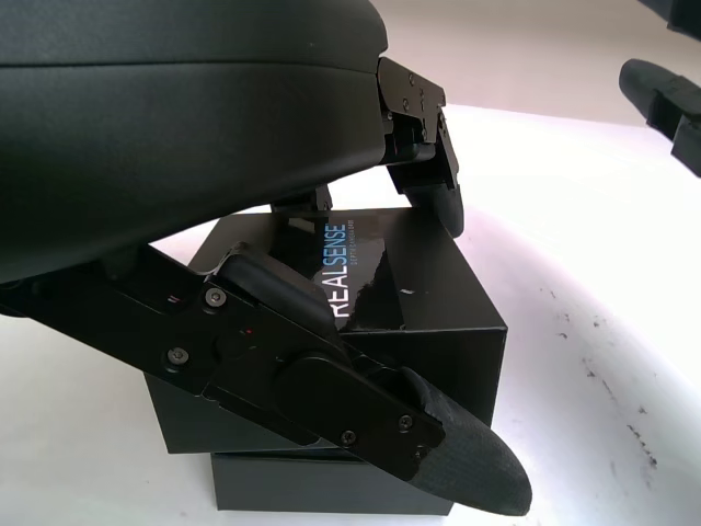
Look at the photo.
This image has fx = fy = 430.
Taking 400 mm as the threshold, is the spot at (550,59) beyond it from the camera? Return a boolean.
true
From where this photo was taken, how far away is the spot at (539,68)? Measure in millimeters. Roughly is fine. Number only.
509
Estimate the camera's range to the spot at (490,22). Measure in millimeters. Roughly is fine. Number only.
481
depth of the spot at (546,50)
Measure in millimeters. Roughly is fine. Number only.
497
